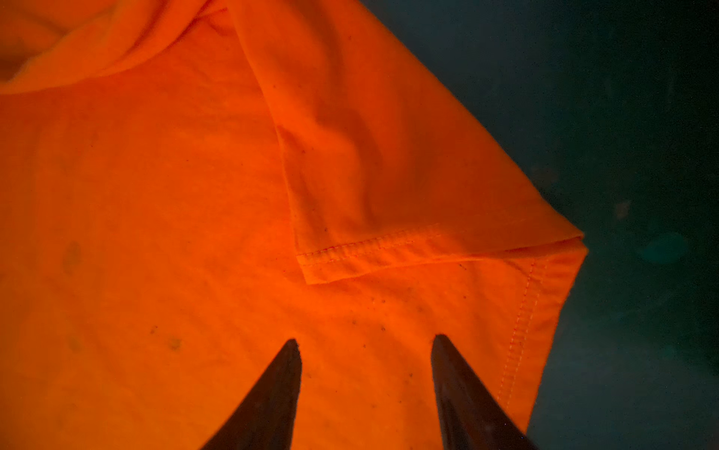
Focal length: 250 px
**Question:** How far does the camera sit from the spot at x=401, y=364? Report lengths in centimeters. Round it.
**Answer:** 15

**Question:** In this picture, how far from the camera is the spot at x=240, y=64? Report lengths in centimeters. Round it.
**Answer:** 13

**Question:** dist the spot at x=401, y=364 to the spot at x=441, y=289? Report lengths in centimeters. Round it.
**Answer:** 5

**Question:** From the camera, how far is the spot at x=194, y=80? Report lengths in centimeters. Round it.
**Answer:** 13

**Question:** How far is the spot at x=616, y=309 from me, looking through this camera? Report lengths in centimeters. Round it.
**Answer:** 13

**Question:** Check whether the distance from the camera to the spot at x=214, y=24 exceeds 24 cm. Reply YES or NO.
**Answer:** NO

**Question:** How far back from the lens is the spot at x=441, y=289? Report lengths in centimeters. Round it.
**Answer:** 14

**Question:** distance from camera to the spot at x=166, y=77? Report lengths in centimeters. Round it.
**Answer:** 14

